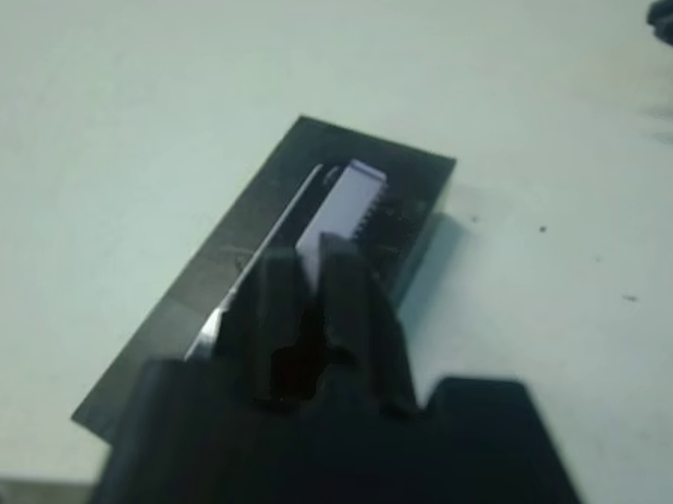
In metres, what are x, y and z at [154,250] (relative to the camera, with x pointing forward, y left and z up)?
(0.147, 0.062, 0.001)

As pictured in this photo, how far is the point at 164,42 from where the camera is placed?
21.5 centimetres

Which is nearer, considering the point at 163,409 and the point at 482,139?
the point at 163,409

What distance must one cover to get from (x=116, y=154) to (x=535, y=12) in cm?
18.3

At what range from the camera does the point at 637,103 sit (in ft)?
0.546

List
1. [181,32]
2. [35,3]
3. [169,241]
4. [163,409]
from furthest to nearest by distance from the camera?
[35,3], [181,32], [169,241], [163,409]

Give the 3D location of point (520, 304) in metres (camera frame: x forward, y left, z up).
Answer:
(0.127, -0.051, -0.015)

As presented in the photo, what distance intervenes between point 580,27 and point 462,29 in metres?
0.046

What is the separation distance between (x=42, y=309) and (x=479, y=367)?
0.135 metres

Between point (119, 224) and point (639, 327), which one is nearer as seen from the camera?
point (639, 327)

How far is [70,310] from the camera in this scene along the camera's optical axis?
13.6 cm

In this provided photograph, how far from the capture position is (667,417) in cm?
10.8

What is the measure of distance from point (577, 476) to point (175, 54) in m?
0.220

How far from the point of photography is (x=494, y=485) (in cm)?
4.7

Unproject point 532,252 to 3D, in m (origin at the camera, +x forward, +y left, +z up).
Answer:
(0.136, -0.057, 0.000)

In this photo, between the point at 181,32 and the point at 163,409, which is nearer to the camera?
the point at 163,409

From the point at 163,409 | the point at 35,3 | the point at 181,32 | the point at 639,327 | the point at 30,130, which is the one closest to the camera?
the point at 163,409

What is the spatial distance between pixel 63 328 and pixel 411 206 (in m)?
0.112

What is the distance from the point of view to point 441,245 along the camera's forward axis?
0.457ft

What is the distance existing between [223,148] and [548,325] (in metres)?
0.127

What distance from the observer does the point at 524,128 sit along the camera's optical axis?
6.45 inches

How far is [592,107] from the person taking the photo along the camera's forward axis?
167mm

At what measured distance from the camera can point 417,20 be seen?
0.676ft
